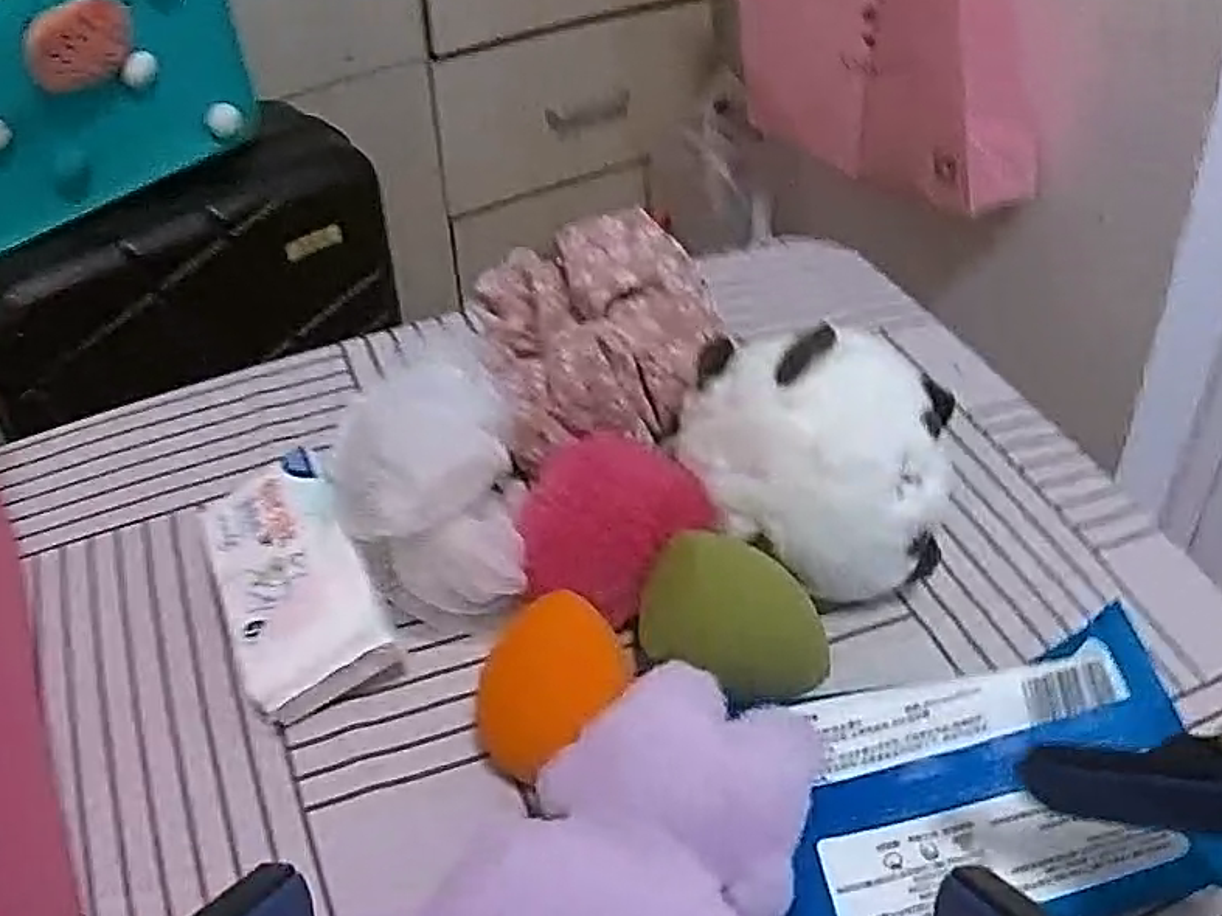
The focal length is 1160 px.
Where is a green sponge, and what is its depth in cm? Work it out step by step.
Pixel: (736, 610)
Opposite edges: (650, 578), (829, 667)
Span in the image = √((829 - 650)² + (667 - 578)²) = 200 px
Actual span ≈ 5.3 cm
Distance from the camera = focal length × actual span / span in the image = 1160 × 5.3 / 200 = 30.7 cm
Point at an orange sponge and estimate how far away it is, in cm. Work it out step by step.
Pixel: (547, 677)
Opposite edges: (482, 743), (603, 620)
Span in the image = √((603 - 482)² + (743 - 620)²) = 173 px
Actual span ≈ 4.2 cm
Distance from the camera = focal length × actual span / span in the image = 1160 × 4.2 / 173 = 28.2 cm
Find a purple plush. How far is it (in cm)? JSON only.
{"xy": [603, 896], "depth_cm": 21.2}
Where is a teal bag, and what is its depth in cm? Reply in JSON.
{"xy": [52, 72], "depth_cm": 66.5}
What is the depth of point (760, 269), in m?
0.467
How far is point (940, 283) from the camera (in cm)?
100.3
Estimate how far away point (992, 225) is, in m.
0.911
